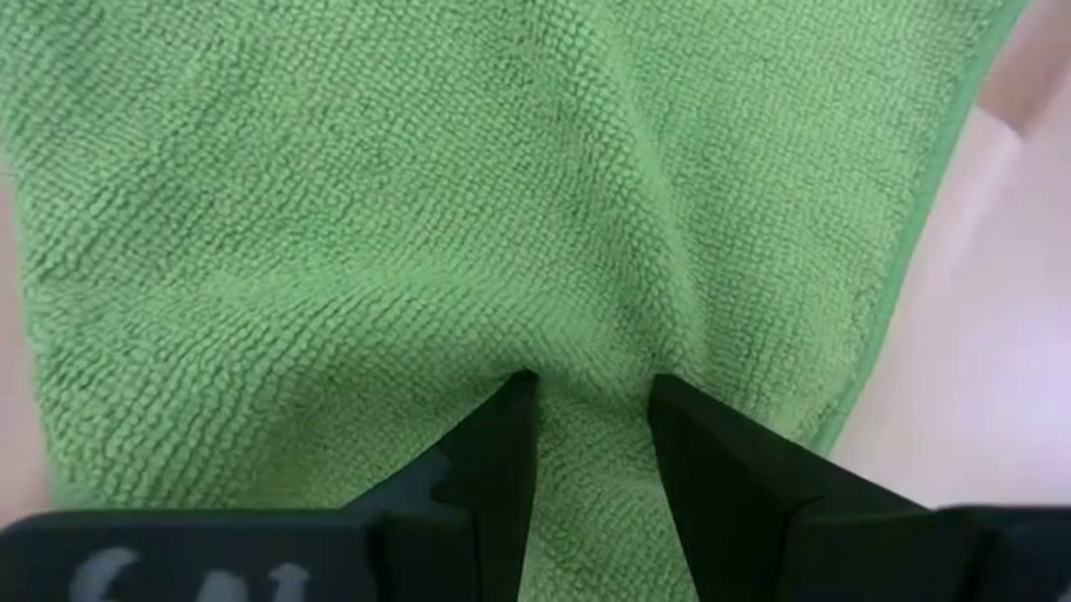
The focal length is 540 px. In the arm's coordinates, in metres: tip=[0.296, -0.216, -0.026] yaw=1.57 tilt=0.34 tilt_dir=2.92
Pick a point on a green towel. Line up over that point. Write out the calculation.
Green towel: pixel (589, 335)
Where the gripper would land: (590, 401)
Gap right in the picture: about 0.000 m
Gap up in the picture: about 0.013 m
Picture right, in the arm's axes = (cos(yaw), sin(yaw)) = (cos(1.57), sin(1.57)) = (0.001, 1.000)
Picture up, in the arm's axes = (-sin(yaw), cos(yaw)) = (-1.000, 0.001)
Move = gap right * picture right + gap up * picture up = 0.000 * (0.001, 1.000) + 0.013 * (-1.000, 0.001) = (-0.013, 0.000) m
New position = tip + move = (0.296, -0.216) + (-0.013, 0.000) = (0.283, -0.216) m
Distance to move = sqrt((-0.013)^2 + 0.000^2) = 0.013 m
Lined up already (within 0.02 m)? 0.013 < 0.02, so yes
